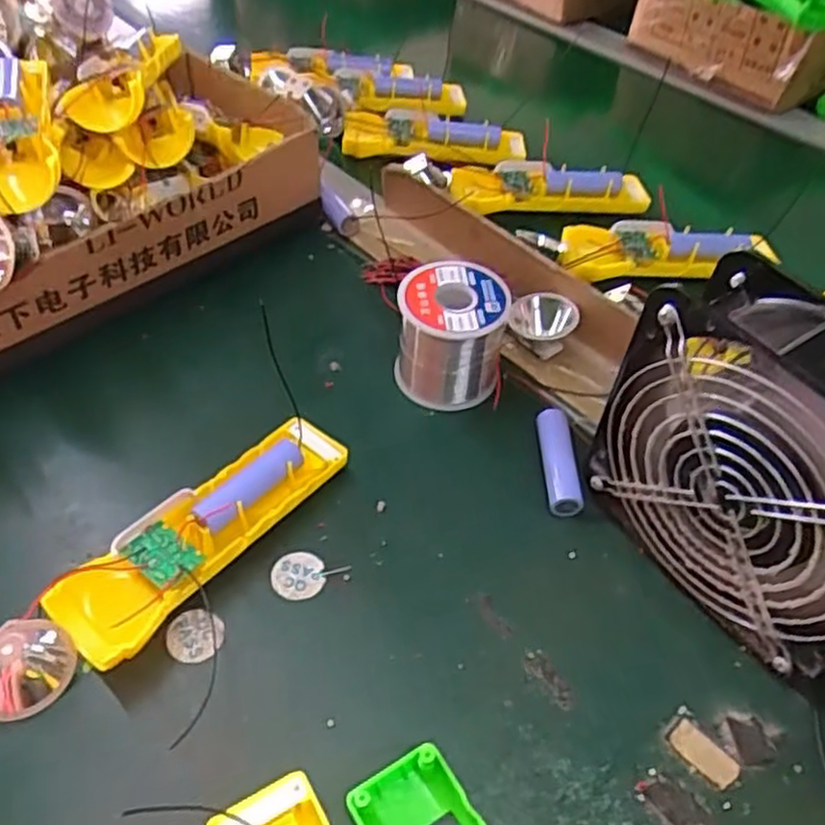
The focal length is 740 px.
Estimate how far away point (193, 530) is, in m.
0.368
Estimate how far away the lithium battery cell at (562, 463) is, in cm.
42.9
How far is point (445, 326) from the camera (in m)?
0.433
